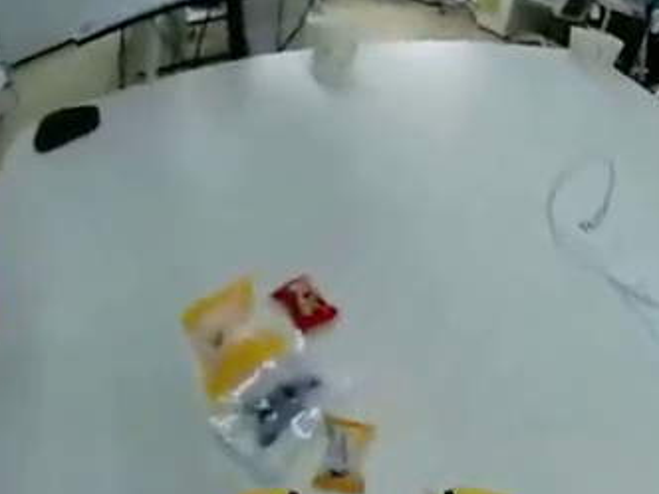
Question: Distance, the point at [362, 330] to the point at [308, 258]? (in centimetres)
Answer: About 7.3 centimetres.

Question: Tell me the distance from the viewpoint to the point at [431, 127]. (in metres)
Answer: About 0.456 metres.

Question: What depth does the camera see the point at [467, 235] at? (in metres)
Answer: About 0.334 metres.

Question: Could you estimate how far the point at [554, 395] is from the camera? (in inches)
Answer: About 9.1 inches.

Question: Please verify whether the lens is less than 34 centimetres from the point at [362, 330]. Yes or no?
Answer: Yes.

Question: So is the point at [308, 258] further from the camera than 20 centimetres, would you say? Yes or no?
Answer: Yes.

